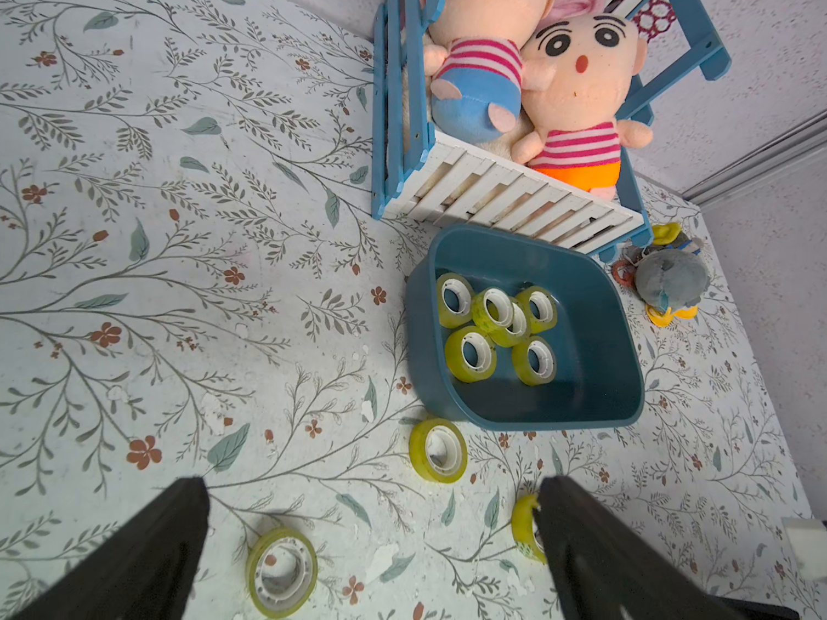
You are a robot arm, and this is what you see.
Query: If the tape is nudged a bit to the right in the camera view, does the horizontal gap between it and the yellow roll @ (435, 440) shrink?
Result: Yes
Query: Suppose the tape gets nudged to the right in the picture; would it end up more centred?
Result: Yes
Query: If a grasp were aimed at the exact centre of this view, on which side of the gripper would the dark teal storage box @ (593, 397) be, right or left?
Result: Right
